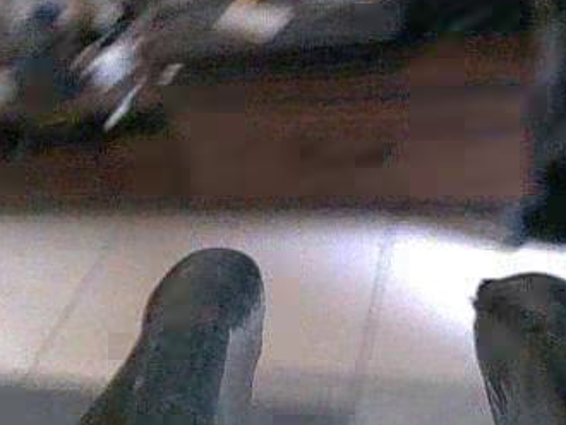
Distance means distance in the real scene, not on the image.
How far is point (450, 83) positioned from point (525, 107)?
0.342 ft

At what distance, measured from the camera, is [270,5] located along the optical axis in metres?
1.115

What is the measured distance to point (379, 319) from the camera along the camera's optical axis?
110.0cm

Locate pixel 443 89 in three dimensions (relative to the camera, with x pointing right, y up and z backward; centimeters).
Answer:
(21.4, 16.3, -92.9)

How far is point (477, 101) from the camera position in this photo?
927 millimetres

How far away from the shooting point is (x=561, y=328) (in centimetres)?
7.7

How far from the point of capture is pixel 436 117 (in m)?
0.956

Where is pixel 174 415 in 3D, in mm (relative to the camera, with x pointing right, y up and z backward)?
(-10, -19, -65)

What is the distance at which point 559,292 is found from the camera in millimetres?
87

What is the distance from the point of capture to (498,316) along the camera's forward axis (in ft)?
0.310

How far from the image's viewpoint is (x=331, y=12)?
1048 mm

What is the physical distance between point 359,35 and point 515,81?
22.2 cm

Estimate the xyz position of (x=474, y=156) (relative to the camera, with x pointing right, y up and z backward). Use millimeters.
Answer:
(271, 79, -986)

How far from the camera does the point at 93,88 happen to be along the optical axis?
45.14 inches
